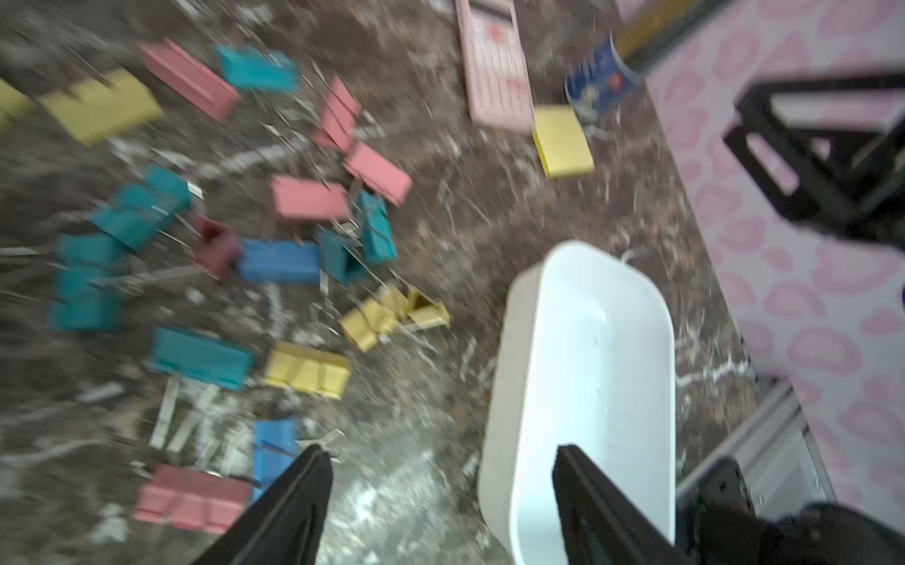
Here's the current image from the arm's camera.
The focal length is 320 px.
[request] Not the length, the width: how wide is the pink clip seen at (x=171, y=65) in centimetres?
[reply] 2.6
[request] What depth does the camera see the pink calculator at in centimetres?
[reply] 34.3
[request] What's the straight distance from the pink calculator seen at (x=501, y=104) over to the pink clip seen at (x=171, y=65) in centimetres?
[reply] 28.4
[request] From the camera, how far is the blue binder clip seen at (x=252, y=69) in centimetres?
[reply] 24.2
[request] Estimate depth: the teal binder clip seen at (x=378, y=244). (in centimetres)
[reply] 25.8
